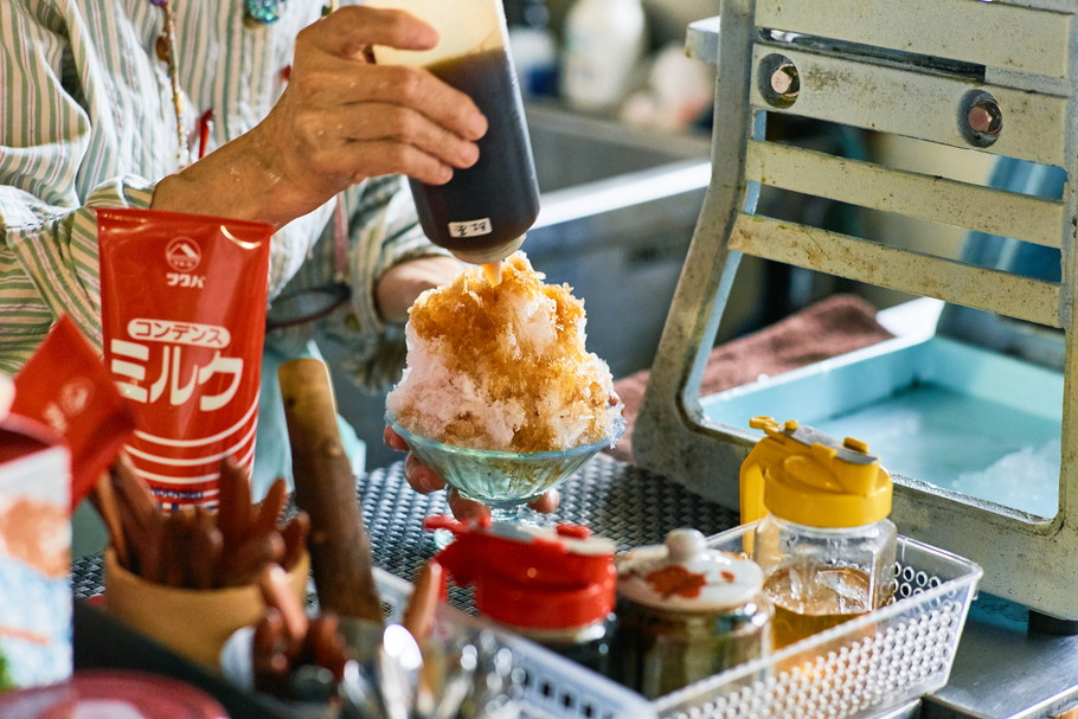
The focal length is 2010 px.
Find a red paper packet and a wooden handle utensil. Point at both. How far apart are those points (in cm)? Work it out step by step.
Red paper packet: pixel (185, 342), depth: about 109.5 cm
Wooden handle utensil: pixel (327, 494), depth: about 110.9 cm
Difference across the image: about 11.3 cm
Depth difference = 110.9 - 109.5 = 1.4 cm
Distance = sqrt(difference across the image^2 + depth difference^2) = sqrt(11.3^2 + 1.4^2) = 11.4 cm
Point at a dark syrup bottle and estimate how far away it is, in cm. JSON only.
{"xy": [496, 173], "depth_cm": 121.4}
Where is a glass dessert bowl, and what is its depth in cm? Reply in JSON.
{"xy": [501, 470], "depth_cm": 129.5}
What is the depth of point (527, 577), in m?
1.04
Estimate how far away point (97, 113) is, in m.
1.54
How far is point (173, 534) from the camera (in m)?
1.03
